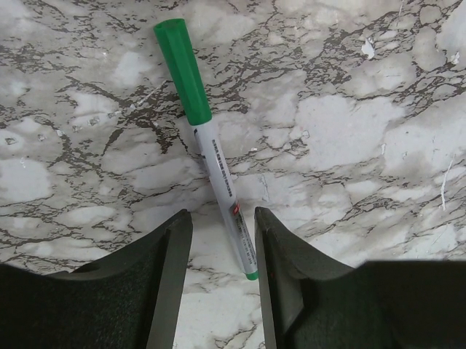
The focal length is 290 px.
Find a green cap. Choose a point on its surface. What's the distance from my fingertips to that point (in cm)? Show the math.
Where the fingertips would meet: pixel (221, 213), depth ≈ 14.9 cm
Green cap: pixel (170, 32), depth ≈ 10.6 cm
Forward = object depth − fingertip depth = 10.6 − 14.9 = -4.3 cm
Right of the fingertips ≈ -1.7 cm
Down from the fingertips ≈ -7.3 cm
Distance = √(forward² + right² + down²) = √((-4.3)² + (-1.7)² + (-7.3)²) = 8.6 cm
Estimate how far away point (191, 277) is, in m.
0.169
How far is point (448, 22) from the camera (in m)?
0.143
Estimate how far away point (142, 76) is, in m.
0.120
